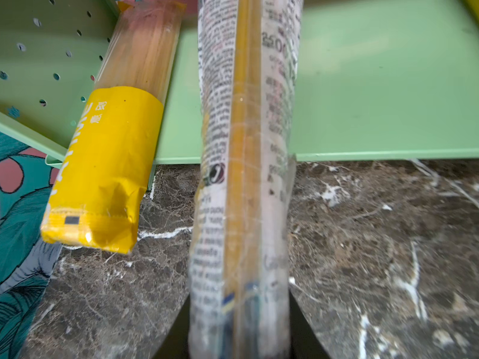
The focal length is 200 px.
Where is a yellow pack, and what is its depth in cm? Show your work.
Pixel: (100, 187)
Edge pixels: (86, 246), (120, 86)
Apparent size = √((120 - 86)² + (246 - 86)²) = 164 px
Real size ≈ 12.5 cm
Depth = focal length · real size / apparent size = 200 · 12.5 / 164 = 15.2 cm
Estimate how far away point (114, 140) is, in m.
0.16
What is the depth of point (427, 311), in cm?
20.3
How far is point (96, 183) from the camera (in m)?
0.15
